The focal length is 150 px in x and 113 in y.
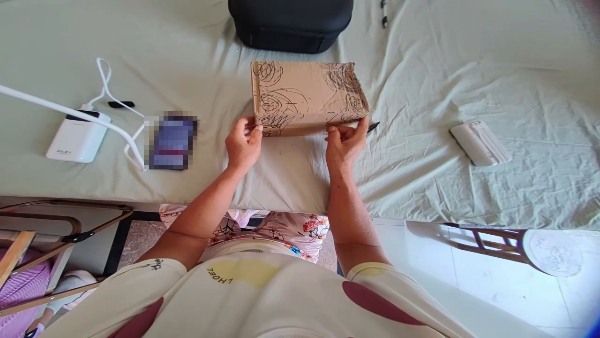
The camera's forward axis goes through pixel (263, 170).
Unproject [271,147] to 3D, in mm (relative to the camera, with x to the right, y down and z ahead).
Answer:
(20, -72, 352)

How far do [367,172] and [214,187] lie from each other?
355mm

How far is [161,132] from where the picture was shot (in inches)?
13.91

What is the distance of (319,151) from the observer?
358 millimetres

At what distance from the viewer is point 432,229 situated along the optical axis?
1.02 metres

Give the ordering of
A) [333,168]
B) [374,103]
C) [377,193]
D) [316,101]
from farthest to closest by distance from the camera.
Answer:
[374,103]
[377,193]
[333,168]
[316,101]

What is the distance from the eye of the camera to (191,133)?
0.36 m

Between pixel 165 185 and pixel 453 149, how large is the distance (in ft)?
2.33

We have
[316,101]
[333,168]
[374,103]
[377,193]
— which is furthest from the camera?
[374,103]

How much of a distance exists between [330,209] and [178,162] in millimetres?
375

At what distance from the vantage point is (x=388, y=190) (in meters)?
0.35

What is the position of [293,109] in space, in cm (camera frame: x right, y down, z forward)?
(5.2, -13.6, 25.2)

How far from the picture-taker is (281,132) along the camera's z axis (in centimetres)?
33.2

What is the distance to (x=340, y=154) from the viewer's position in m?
0.27

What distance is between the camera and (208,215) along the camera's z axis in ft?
0.90

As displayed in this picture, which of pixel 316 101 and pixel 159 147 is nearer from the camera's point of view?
pixel 316 101

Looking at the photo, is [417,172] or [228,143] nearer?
[228,143]

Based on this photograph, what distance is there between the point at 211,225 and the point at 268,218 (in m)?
0.22

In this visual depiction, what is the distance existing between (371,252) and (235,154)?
336 mm

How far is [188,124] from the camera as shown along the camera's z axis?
361 mm

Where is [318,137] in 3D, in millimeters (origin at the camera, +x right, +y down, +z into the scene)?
(139, -105, 365)

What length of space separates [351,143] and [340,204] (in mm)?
157

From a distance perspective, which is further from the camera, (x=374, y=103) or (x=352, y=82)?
(x=374, y=103)
